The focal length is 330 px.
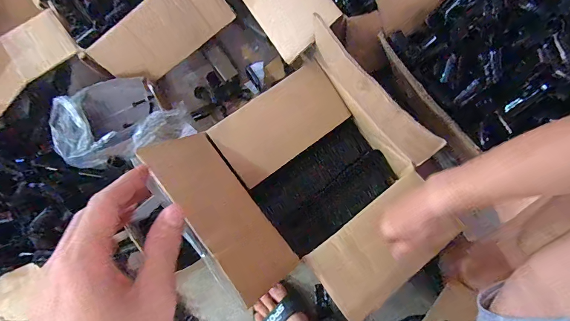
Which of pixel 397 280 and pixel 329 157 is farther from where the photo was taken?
pixel 329 157

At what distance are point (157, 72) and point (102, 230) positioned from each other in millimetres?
712

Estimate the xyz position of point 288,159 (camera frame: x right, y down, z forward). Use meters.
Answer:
(0.008, -0.002, 0.678)

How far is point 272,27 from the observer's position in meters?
0.677

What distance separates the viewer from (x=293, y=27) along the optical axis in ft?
2.157

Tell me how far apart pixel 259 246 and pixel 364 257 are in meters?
0.186

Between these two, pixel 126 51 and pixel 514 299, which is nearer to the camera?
pixel 514 299

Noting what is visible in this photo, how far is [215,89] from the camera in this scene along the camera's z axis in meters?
0.813

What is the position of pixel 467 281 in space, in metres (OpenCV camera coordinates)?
(0.323, 0.215, 0.572)

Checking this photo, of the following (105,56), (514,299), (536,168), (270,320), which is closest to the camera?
(536,168)

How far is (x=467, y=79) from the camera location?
23.10 inches

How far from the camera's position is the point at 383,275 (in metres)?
0.552

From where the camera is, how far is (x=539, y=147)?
334 millimetres

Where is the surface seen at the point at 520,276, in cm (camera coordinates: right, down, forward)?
(31.2, 15.3, 42.5)

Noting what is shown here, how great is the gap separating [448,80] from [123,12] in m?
0.677

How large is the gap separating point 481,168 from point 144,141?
2.055ft

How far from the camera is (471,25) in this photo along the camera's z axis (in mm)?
553

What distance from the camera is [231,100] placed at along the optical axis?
817 millimetres

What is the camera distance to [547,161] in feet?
1.072

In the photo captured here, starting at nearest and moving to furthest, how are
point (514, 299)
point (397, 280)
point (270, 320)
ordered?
1. point (514, 299)
2. point (397, 280)
3. point (270, 320)

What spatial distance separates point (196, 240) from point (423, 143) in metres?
0.386

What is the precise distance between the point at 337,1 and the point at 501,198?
0.450 meters
